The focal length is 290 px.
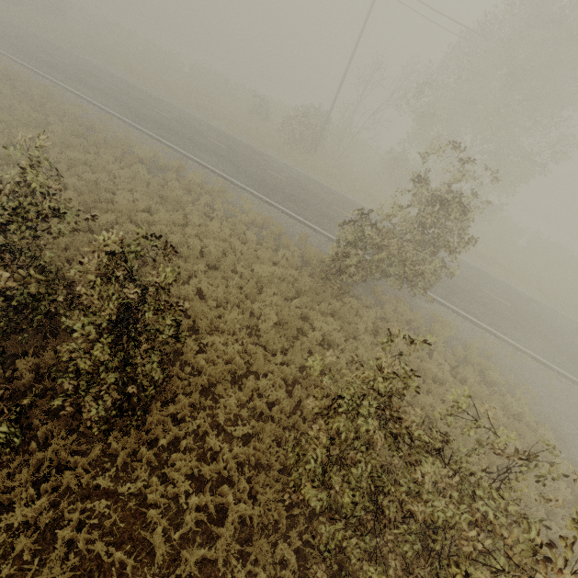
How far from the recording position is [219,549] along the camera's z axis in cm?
506

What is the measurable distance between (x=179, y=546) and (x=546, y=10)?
26.8m

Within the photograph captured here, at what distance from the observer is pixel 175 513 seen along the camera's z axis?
5.44 meters

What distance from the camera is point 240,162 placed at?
62.0ft

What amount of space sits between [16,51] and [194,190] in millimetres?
20230

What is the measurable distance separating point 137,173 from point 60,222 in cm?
1001

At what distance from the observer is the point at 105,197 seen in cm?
1162

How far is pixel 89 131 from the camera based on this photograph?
15.6 m

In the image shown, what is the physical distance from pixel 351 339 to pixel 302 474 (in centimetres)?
533

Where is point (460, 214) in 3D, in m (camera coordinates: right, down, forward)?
(5.20, -2.26, 8.90)

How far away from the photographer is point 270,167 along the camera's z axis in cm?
2004

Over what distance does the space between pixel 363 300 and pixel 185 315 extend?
22.2ft

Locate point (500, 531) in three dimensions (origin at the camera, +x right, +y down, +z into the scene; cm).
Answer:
(247, 284, 347)

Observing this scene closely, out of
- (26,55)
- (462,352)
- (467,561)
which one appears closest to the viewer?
(467,561)

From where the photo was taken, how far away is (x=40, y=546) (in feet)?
15.1

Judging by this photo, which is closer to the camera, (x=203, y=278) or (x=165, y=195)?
(x=203, y=278)

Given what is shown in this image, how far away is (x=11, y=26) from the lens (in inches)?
988

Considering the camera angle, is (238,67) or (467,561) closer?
(467,561)

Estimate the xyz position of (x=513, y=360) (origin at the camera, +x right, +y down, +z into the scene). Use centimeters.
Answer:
(966, 308, 1273)

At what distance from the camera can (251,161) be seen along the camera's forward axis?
64.5 ft

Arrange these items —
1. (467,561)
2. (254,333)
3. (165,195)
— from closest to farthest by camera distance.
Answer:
(467,561) → (254,333) → (165,195)

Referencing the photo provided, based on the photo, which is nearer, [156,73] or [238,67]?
[156,73]
